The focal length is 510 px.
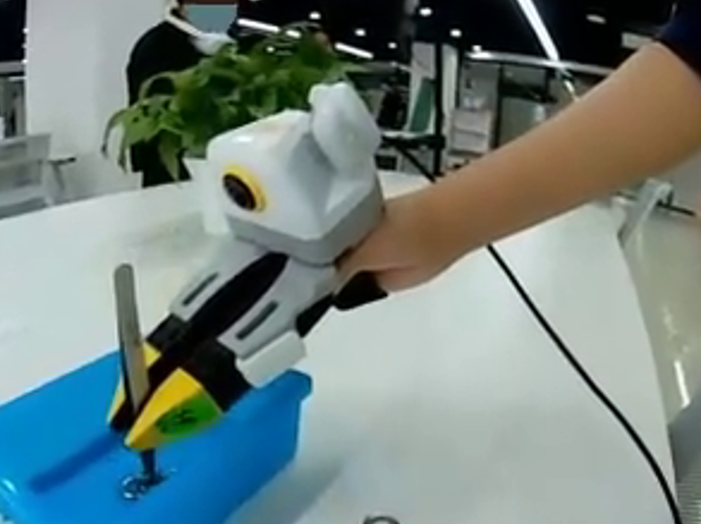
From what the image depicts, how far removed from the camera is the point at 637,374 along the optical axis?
42.7cm

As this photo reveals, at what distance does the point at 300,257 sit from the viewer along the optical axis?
25.2cm

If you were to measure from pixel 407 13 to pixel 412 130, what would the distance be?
50.3 cm

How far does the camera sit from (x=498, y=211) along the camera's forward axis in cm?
28.0

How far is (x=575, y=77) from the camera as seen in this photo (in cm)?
496.3

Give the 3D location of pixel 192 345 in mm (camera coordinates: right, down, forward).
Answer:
(-83, 43, 253)

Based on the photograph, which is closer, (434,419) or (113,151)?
(434,419)

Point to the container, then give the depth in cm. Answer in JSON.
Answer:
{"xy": [84, 508], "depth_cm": 21.5}

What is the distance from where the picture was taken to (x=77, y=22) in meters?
2.727

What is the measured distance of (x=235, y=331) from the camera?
23.7 centimetres

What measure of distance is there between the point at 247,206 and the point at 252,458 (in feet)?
0.418

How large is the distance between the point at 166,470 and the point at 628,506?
11.17 inches

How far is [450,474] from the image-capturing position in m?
0.281

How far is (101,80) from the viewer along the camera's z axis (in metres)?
2.759

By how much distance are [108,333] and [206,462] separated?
0.275m

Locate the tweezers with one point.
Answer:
(125, 331)

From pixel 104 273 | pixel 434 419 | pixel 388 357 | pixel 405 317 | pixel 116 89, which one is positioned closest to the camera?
pixel 434 419

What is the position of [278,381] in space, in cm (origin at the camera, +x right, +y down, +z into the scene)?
(-4.0, 6.7, 27.5)

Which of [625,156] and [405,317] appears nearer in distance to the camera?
[625,156]
